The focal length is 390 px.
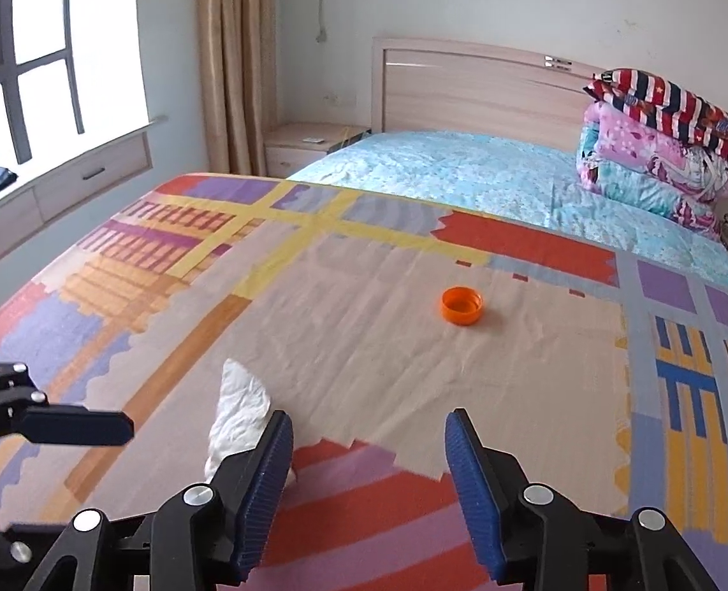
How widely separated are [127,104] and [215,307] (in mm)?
1748

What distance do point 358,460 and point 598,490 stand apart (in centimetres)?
13.3

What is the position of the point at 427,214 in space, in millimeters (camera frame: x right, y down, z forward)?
(65, -84, 395)

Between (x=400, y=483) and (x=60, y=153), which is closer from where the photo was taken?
(x=400, y=483)

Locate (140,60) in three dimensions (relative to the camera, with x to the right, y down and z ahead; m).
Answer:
(-0.936, -1.012, 1.232)

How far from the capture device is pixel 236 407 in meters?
0.200

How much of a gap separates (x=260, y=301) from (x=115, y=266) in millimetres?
197

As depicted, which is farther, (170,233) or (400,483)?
(170,233)

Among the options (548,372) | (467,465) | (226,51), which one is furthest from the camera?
(226,51)

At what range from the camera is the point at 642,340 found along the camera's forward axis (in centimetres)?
24.6

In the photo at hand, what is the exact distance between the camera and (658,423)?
7.45 inches

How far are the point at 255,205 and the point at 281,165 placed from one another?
1.549 meters

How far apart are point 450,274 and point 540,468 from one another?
0.176m

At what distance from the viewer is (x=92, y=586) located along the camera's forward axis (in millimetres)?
42

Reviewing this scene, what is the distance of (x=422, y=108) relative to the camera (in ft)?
5.818

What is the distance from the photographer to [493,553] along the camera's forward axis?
0.201 feet

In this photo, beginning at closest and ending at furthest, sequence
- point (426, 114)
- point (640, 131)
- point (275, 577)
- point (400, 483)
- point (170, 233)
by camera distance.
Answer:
1. point (275, 577)
2. point (400, 483)
3. point (170, 233)
4. point (640, 131)
5. point (426, 114)

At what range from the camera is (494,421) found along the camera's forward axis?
0.675 feet

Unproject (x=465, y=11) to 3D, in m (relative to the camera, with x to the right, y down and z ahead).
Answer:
(0.447, -1.320, 1.412)

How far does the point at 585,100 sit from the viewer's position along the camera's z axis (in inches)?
54.18

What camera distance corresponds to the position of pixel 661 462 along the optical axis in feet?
0.552

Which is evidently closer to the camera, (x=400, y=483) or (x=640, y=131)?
(x=400, y=483)

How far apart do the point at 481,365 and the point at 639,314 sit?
161 mm
